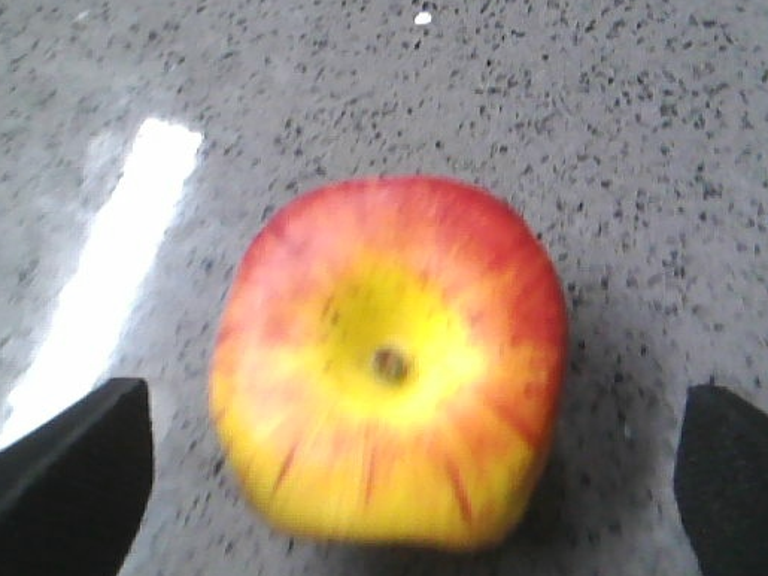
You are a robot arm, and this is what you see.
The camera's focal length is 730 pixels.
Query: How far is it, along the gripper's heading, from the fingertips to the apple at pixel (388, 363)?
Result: Approx. 6 mm.
